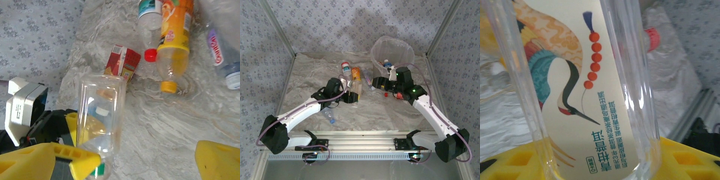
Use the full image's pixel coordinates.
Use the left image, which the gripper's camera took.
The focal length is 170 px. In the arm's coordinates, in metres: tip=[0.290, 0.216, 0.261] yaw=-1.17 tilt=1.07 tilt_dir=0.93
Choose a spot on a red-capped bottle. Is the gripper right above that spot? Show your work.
Red-capped bottle: pixel (149, 10)
Spot straight below the gripper: (231, 153)
Offset right in the image ≈ -0.072 m
Offset up in the image ≈ 0.304 m
Image right, in the arm's axes = (cos(yaw), sin(yaw)) = (cos(-1.17), sin(-1.17)) = (0.390, -0.921)
Image up, in the arm's axes = (-sin(yaw), cos(yaw)) = (0.921, 0.390)
Move = offset right * image right + offset up * image up = -0.072 * (0.390, -0.921) + 0.304 * (0.921, 0.390) = (0.252, 0.185) m
Target = tip + move = (0.290, 0.216) + (0.252, 0.185) = (0.542, 0.401) m
Distance to move = sqrt(0.252^2 + 0.185^2) = 0.313 m
Lined up (within 0.02 m)? 0.313 >= 0.02, so no
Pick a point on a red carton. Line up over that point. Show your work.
Red carton: pixel (122, 63)
Spot straight below the gripper: (231, 153)
Offset right in the image ≈ -0.163 m
Offset up in the image ≈ 0.205 m
Image right, in the arm's axes = (cos(yaw), sin(yaw)) = (cos(-1.17), sin(-1.17)) = (0.390, -0.921)
Image up, in the arm's axes = (-sin(yaw), cos(yaw)) = (0.921, 0.390)
Move = offset right * image right + offset up * image up = -0.163 * (0.390, -0.921) + 0.205 * (0.921, 0.390) = (0.125, 0.230) m
Target = tip + move = (0.290, 0.216) + (0.125, 0.230) = (0.415, 0.446) m
Distance to move = sqrt(0.125^2 + 0.230^2) = 0.262 m
Lined up already (within 0.02 m)? 0.262 >= 0.02, so no
